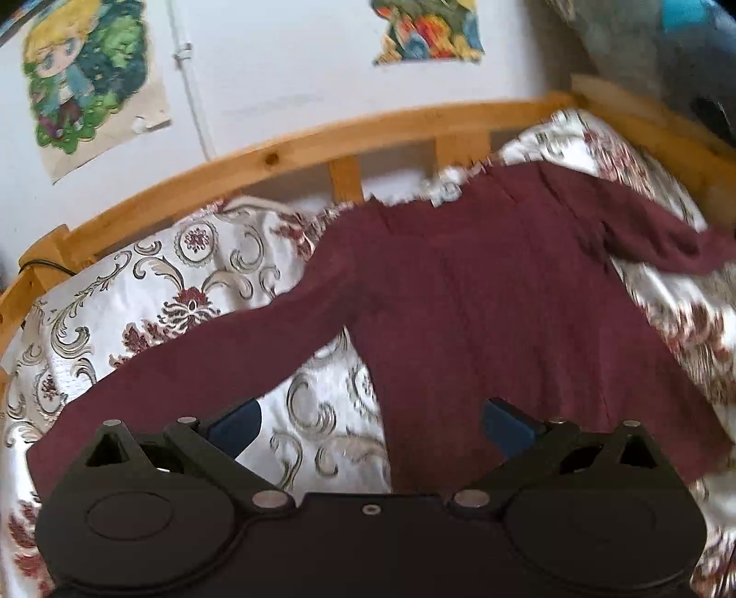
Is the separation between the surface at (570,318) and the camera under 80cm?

Yes.

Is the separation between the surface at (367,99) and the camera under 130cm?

Yes.

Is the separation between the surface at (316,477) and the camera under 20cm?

No.

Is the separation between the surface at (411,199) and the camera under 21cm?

No.

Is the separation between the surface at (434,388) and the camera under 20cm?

No.

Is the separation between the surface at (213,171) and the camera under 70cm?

Yes.

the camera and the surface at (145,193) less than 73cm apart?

Yes.

